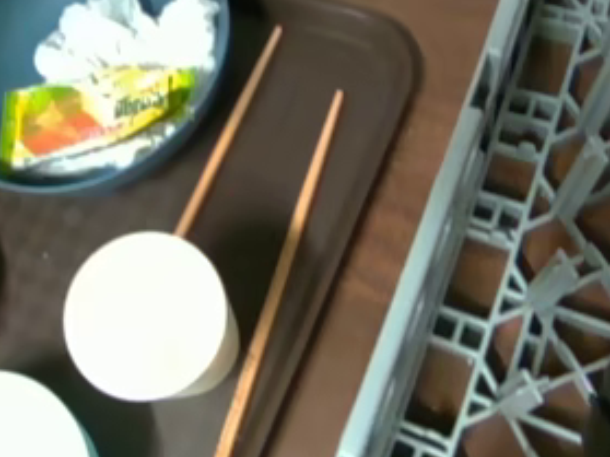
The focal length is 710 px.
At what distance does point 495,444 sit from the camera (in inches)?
14.21

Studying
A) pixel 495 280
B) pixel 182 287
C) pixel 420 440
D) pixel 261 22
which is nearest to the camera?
pixel 182 287

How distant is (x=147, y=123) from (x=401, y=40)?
16.8cm

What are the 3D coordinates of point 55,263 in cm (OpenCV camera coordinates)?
(-15.4, 2.2, 42.7)

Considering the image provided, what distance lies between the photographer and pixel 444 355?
0.377 m

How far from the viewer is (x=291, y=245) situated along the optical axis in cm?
40.7

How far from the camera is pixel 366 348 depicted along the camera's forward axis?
1.276 feet

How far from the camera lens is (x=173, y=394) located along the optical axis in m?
0.309

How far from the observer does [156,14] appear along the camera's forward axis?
47.0cm

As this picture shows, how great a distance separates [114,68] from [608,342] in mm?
312

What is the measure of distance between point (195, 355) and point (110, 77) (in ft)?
0.657

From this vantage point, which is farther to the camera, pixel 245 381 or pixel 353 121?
pixel 353 121

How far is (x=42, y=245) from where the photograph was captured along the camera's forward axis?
0.431m

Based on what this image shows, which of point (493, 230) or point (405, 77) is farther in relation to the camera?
point (405, 77)

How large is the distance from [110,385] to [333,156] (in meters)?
0.191

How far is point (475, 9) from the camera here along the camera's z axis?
0.451m

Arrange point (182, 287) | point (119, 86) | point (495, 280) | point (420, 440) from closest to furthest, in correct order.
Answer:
point (182, 287) → point (420, 440) → point (495, 280) → point (119, 86)

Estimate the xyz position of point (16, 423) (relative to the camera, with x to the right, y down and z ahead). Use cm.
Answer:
(-15.2, 10.2, 36.7)

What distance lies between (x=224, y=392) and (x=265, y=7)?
0.249 m

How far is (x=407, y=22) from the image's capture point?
453 mm

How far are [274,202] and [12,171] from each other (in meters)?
0.162

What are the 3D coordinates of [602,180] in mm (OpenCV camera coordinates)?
(156, -27, 394)

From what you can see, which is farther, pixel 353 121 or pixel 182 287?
pixel 353 121
